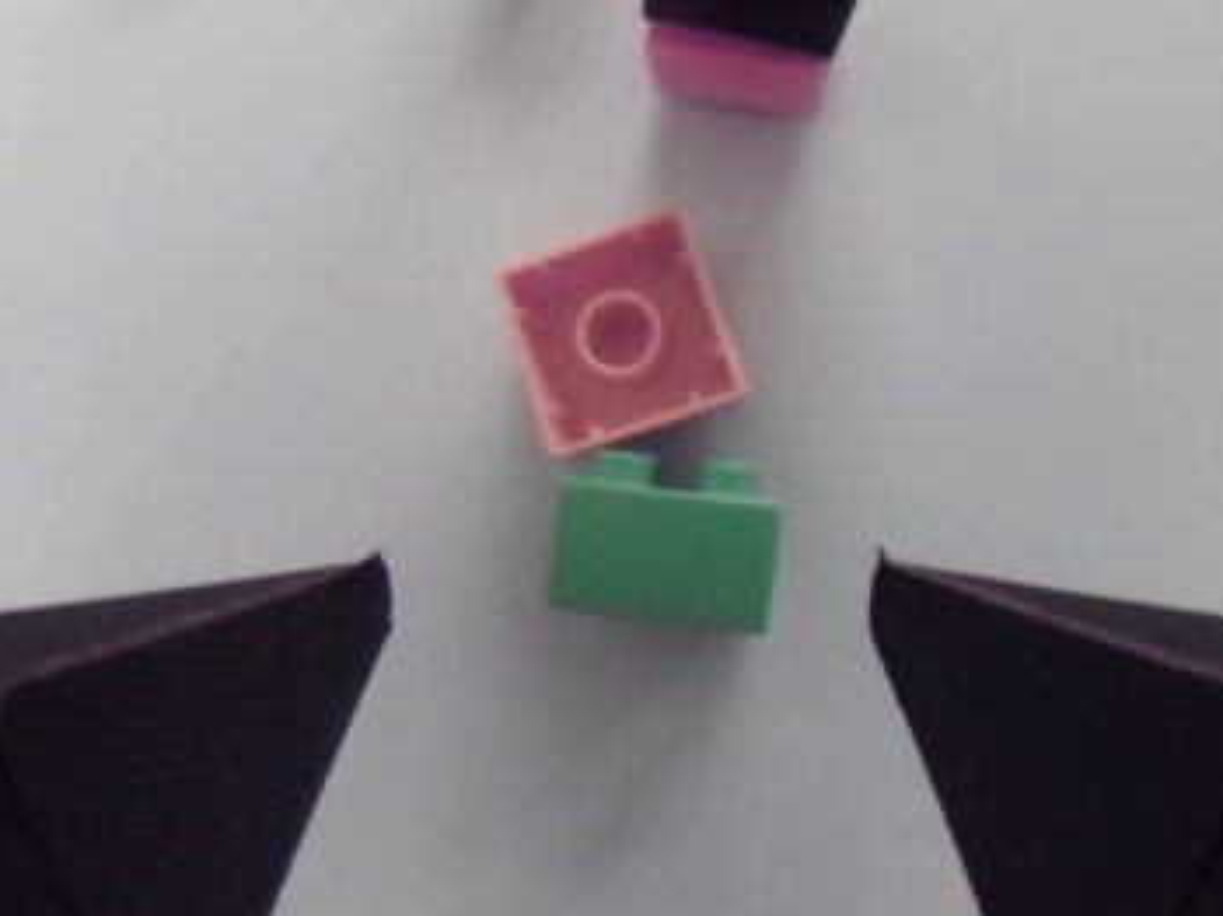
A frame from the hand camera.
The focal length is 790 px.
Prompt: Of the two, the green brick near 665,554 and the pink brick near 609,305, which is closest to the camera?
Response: green brick

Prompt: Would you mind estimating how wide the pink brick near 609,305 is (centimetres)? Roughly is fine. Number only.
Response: 3

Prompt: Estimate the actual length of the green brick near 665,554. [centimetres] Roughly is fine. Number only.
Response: 3

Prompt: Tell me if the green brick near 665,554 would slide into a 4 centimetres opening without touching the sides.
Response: yes

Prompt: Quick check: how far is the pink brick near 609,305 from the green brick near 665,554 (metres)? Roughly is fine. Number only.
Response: 0.04

